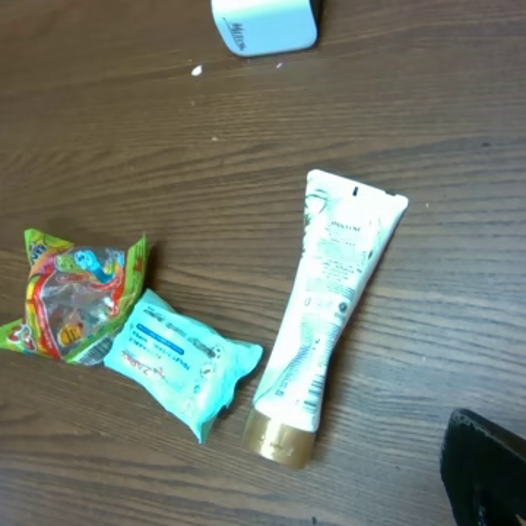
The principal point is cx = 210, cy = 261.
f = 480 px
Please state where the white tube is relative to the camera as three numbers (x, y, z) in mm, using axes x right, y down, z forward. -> [104, -36, 344]
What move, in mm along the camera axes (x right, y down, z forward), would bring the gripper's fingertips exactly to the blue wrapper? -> [-31, 39, 286]
